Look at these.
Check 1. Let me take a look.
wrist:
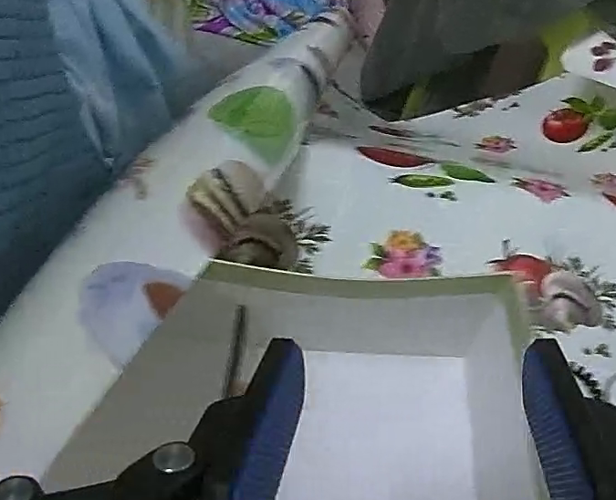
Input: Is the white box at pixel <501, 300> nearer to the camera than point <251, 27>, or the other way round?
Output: the white box at pixel <501, 300>
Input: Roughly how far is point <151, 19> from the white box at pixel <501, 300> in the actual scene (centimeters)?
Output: 44.0 cm
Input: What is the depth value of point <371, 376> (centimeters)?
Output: 36.8 cm
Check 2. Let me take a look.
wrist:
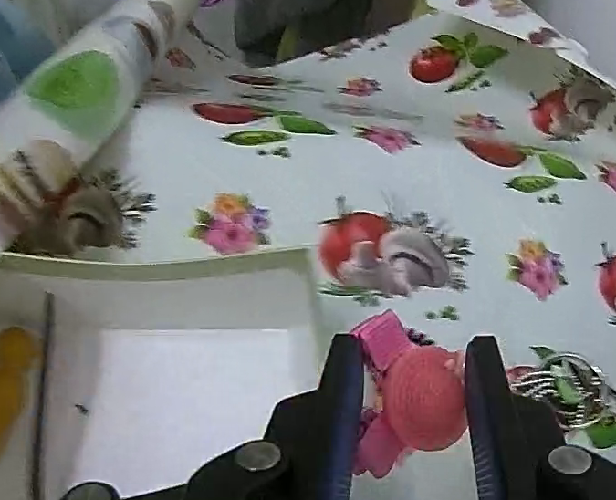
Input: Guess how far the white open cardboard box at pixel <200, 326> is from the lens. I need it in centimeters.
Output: 36.1 cm
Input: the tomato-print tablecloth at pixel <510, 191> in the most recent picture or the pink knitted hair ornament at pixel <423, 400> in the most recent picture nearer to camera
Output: the pink knitted hair ornament
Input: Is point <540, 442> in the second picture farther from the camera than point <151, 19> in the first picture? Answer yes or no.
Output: no
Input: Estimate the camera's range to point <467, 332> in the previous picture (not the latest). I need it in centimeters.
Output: 33.9 cm
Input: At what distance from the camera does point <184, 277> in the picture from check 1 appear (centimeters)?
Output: 27.2 cm
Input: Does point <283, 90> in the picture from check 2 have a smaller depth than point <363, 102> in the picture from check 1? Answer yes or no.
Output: yes
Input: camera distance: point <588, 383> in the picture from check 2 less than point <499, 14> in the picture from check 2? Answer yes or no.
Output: yes
